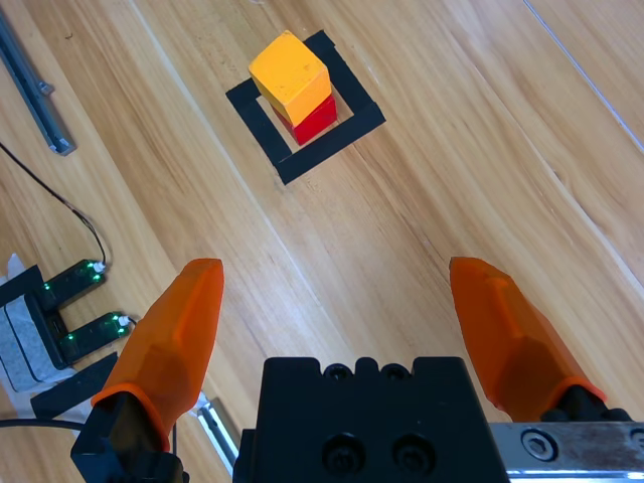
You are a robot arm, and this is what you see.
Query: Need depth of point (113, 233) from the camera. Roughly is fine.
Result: Around 35 cm
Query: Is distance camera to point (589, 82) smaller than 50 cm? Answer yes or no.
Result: Yes
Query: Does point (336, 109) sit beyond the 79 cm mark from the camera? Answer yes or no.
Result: No
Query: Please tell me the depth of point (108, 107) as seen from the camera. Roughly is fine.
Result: Around 36 cm
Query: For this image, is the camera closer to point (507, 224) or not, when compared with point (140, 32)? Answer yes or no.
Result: Yes
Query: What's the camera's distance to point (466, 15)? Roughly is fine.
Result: Around 34 cm
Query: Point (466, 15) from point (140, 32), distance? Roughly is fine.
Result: Around 30 cm
